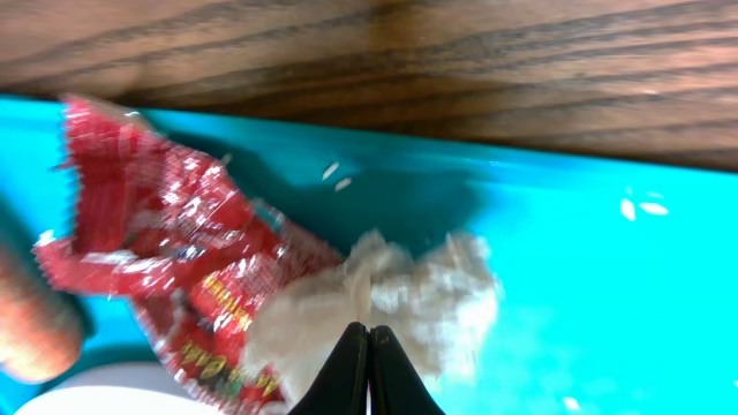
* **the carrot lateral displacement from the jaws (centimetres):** left by 13.0
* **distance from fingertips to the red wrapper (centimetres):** 6.8
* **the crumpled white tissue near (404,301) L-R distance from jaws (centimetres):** right by 1.1
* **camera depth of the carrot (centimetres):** 14.5
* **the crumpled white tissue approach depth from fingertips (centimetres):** 1.4
